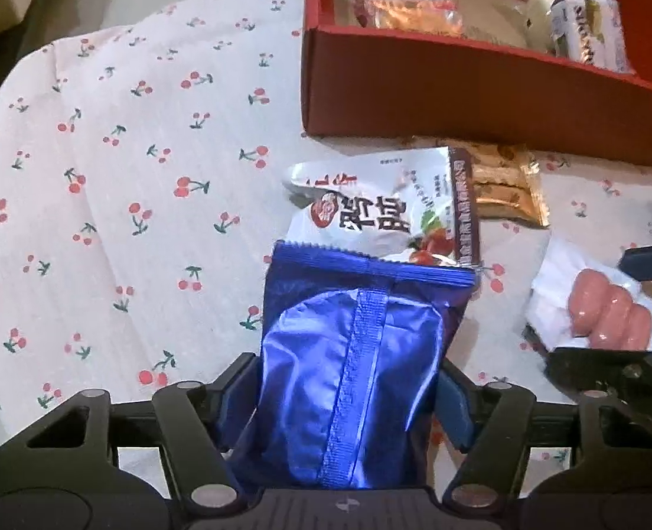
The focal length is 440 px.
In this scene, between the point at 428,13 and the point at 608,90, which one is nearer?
the point at 608,90

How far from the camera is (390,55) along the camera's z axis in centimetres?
17.0

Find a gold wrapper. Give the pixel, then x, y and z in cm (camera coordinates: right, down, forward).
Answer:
(508, 188), at (9.1, -3.8, 20.5)

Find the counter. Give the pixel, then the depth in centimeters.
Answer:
[112, 220], 19.4 centimeters

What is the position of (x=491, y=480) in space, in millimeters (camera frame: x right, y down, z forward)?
(27, 36, 63)

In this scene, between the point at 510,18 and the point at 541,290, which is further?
the point at 510,18

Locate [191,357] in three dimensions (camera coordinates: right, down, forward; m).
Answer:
(-0.055, 0.038, 0.171)

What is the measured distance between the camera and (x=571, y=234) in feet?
0.688

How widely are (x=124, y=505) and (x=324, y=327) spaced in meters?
0.096

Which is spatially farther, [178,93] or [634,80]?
[178,93]

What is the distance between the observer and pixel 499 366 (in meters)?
0.178

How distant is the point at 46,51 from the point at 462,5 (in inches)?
11.86

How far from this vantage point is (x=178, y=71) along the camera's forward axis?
9.20 inches

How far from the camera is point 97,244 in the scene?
0.614 ft

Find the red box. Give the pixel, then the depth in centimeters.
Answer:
[466, 102], 19.6 centimeters

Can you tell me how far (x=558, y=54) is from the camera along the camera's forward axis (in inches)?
9.09

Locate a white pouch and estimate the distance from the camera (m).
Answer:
[390, 214], 0.188 m

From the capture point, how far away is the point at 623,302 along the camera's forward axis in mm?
177

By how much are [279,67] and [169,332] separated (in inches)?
6.45

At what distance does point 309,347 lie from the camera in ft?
0.465
